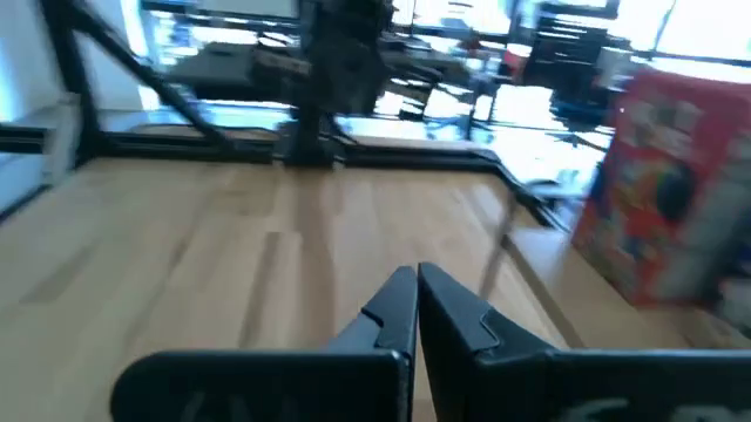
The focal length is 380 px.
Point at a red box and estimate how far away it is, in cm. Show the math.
Position in the image: (669, 203)
Endpoints: (634, 303), (710, 80)
Size in the image = sqrt((710 - 634)^2 + (303 - 80)^2) = 236 px
Actual size ≈ 12.3 cm
Distance = focal length * actual size / size in the image = 380 * 12.3 / 236 = 19.8 cm
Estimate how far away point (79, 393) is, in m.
0.294
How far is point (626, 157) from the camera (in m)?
0.223
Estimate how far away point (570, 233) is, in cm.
27.9
